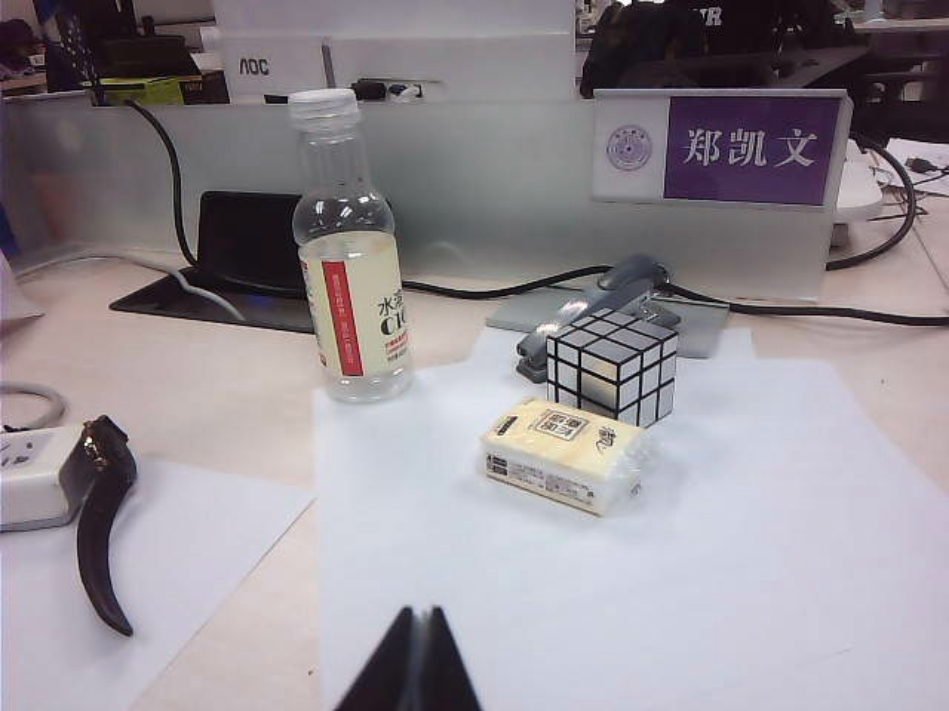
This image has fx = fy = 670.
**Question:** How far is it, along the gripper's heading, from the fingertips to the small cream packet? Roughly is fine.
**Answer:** ~21 cm.

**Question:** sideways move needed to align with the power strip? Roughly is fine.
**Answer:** 24 cm left.

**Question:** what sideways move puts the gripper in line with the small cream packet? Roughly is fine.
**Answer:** 5 cm right.

